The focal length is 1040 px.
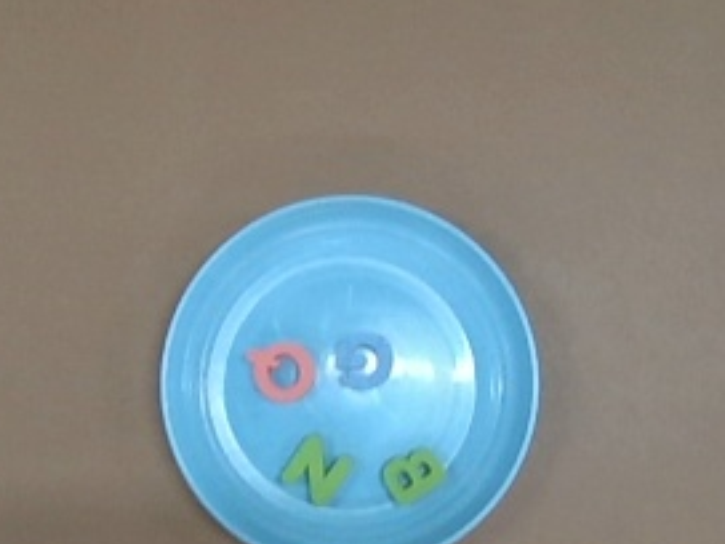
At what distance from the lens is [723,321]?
1.865ft

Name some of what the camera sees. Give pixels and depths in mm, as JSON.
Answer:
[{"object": "blue plate", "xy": [350, 382], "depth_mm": 555}]

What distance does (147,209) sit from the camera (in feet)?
1.894

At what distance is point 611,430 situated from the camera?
559 millimetres

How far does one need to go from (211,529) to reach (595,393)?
221 mm

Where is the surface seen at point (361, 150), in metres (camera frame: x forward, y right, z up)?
(0.582, -0.001, 0.065)

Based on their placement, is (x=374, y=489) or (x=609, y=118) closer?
(x=374, y=489)

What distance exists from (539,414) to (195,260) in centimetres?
20.6

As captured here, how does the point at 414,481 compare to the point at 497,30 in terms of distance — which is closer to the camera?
the point at 414,481

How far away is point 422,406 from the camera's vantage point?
1.817ft

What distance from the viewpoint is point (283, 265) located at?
0.561m

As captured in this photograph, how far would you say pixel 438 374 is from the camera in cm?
55.6

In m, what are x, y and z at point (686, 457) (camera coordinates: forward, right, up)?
(0.557, 0.174, -0.100)

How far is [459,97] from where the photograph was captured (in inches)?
23.11

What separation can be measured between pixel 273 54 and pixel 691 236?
0.249 metres

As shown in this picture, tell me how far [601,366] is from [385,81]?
7.71 inches

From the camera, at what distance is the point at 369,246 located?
1.842 ft
